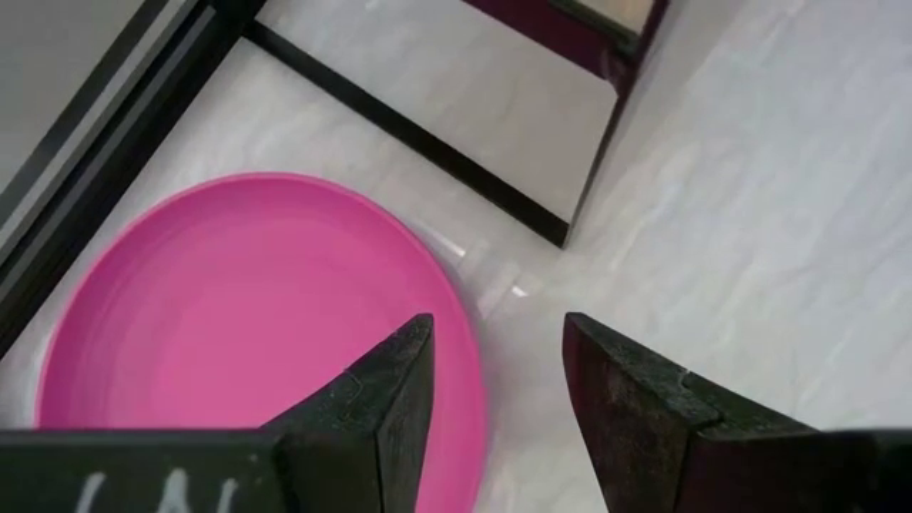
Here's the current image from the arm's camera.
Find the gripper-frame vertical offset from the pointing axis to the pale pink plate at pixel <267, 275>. 25 mm down
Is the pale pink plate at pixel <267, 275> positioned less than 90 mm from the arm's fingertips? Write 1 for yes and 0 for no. 0
